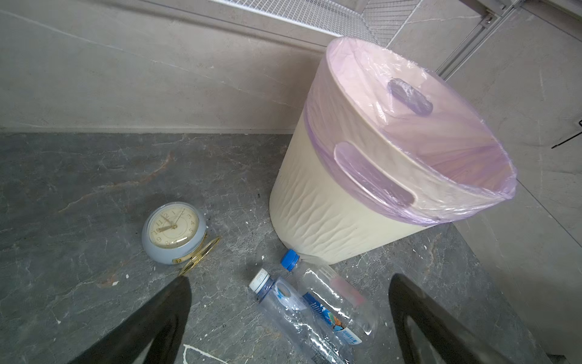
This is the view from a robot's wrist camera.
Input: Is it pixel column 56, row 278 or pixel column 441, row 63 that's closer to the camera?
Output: pixel column 56, row 278
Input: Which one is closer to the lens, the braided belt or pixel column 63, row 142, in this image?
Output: no braided belt in view
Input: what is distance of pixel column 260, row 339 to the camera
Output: 31.0 centimetres
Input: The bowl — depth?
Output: not in view
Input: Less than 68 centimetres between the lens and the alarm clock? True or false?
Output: true
